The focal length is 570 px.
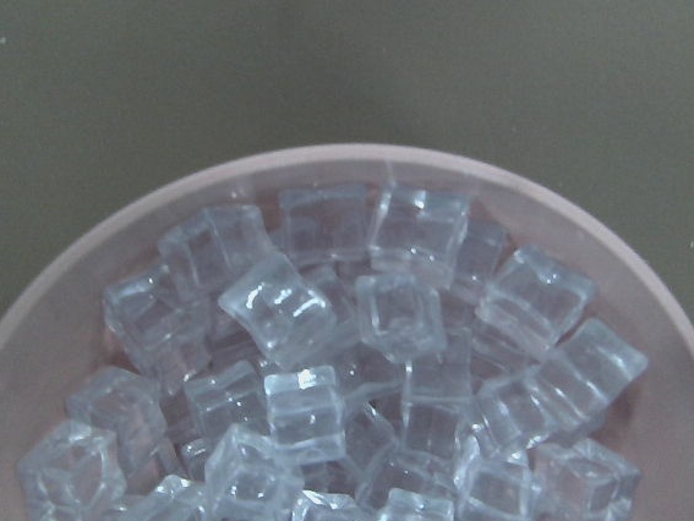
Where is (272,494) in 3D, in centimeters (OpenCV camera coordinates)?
(-2.3, 7.1, 17.2)

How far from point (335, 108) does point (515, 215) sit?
0.089 meters

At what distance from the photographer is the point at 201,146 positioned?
0.220 m

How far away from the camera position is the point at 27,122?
0.213 meters

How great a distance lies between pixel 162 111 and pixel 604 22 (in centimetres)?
17.7

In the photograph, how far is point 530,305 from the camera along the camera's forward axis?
0.168 meters

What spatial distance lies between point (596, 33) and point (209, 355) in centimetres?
19.2

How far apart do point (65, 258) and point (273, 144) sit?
0.299 feet

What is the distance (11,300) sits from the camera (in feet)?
0.726

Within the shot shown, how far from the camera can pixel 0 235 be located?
218mm

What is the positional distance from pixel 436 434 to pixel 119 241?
125 millimetres

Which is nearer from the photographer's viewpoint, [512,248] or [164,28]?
[512,248]

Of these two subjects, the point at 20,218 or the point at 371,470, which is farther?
the point at 20,218

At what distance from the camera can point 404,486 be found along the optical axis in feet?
0.626

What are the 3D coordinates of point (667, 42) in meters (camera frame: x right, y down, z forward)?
(0.129, -0.088, 0.231)

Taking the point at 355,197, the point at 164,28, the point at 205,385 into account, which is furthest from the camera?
the point at 164,28

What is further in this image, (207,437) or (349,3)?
(349,3)

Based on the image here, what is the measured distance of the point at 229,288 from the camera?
6.22 inches

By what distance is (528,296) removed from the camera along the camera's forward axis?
0.551 feet

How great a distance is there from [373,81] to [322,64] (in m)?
0.021

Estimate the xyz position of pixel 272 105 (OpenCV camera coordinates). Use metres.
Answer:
(-0.029, -0.060, 0.221)

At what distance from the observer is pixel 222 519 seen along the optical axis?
0.590 feet

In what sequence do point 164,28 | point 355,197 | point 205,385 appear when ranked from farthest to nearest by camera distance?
point 164,28
point 205,385
point 355,197
